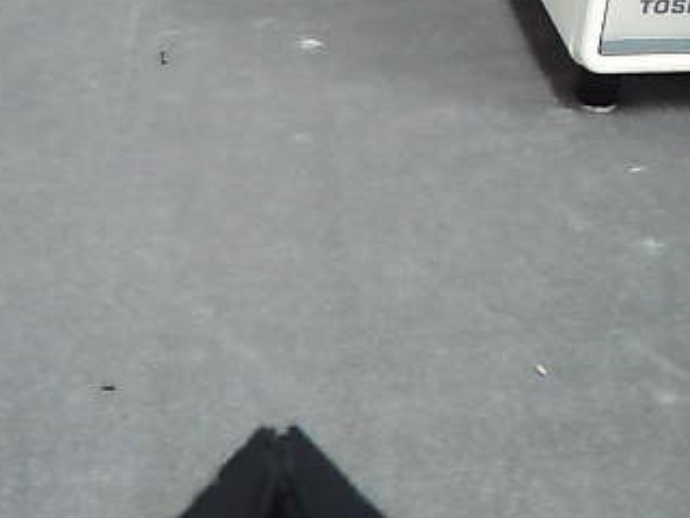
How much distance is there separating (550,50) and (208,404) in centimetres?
29.5

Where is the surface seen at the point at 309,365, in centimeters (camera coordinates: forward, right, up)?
(30.9, -1.1, -3.4)

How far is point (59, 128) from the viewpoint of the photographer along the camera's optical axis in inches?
17.15

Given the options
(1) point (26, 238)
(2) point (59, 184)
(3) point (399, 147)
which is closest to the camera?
(1) point (26, 238)

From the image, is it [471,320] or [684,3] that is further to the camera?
[684,3]

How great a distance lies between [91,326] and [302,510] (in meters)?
0.233

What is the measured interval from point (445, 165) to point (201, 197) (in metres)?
0.102

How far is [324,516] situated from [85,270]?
263 mm

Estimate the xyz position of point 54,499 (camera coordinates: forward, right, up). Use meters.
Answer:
(0.264, -0.079, -0.066)

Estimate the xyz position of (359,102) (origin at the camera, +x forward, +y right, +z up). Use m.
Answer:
(0.457, 0.006, 0.073)

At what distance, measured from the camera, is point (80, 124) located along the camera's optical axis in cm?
44.0

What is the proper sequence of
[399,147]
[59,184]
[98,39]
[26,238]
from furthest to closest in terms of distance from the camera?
[98,39] → [399,147] → [59,184] → [26,238]

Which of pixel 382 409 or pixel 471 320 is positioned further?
pixel 471 320

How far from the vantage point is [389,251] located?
1.183 feet

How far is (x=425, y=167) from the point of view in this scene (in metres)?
0.409

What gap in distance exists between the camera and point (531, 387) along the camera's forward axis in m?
0.303

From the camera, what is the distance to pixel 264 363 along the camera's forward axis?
0.310 metres

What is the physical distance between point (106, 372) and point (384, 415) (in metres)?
0.089

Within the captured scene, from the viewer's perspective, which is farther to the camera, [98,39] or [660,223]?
[98,39]

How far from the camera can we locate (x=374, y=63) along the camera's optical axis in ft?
1.618

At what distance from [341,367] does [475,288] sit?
0.062 m

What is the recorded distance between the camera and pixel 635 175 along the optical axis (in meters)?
0.404

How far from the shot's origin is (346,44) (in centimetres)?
51.1
